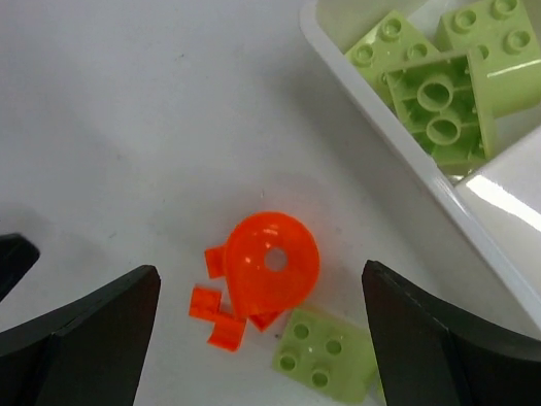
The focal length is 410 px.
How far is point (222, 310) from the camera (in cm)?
21.9
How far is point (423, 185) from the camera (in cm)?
14.2
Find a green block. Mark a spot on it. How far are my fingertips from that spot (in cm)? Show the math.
Where the fingertips would meet: pixel (259, 272), depth: about 14.9 cm
Green block: pixel (493, 26), depth: about 16.8 cm
Ahead = object depth - fingertip depth = 16.8 - 14.9 = 1.9 cm
Right of the fingertips: about 9.7 cm
Down from the fingertips: about -10.0 cm
Distance = sqrt(ahead^2 + right^2 + down^2) = sqrt(1.9^2 + 9.7^2 + (-10.0)^2) = 14.1 cm
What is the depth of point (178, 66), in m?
0.230
